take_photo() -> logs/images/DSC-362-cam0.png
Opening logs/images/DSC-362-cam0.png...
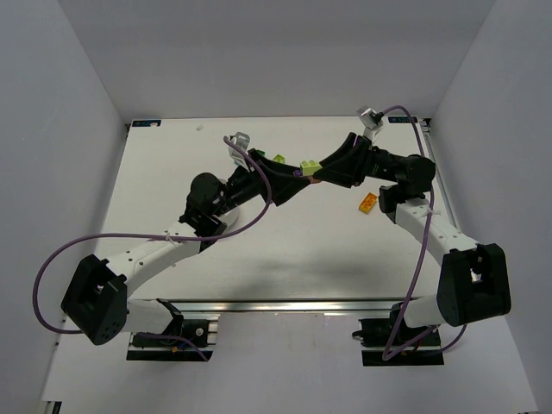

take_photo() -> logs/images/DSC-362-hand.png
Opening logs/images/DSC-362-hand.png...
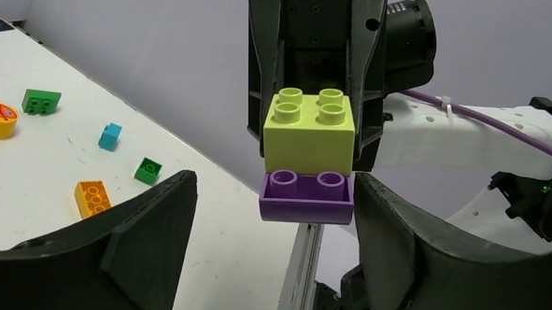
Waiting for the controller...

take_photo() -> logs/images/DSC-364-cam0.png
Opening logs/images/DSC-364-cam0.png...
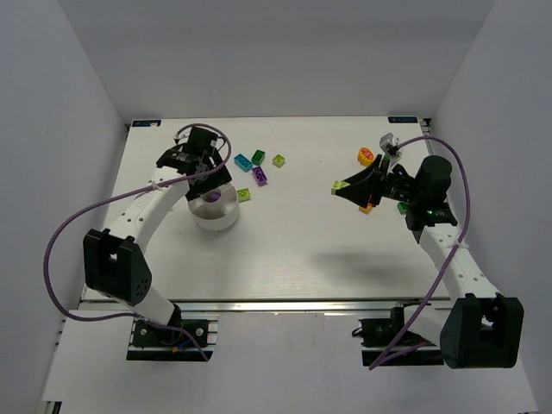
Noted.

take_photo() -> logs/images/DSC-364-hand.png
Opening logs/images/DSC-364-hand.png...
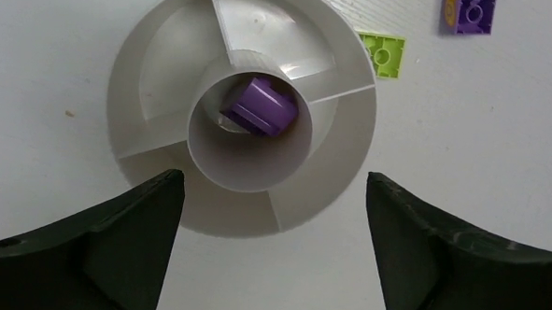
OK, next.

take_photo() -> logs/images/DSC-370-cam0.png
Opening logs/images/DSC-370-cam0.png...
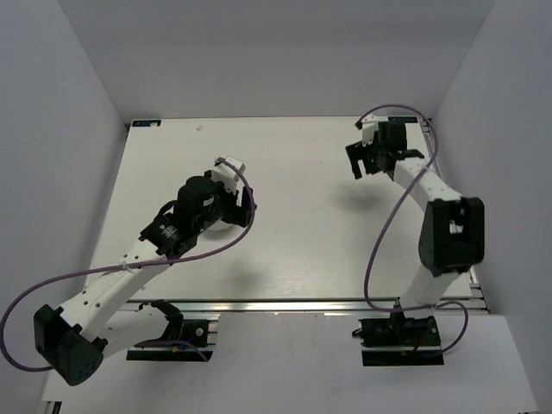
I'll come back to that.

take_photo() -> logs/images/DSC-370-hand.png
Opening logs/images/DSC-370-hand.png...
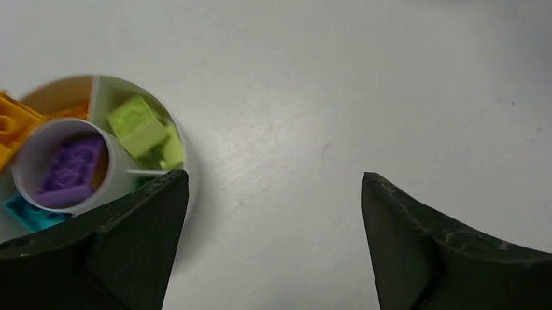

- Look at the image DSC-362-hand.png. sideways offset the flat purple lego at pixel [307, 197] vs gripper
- 0.013 metres right
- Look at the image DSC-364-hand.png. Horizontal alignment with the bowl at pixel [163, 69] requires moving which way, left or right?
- Left
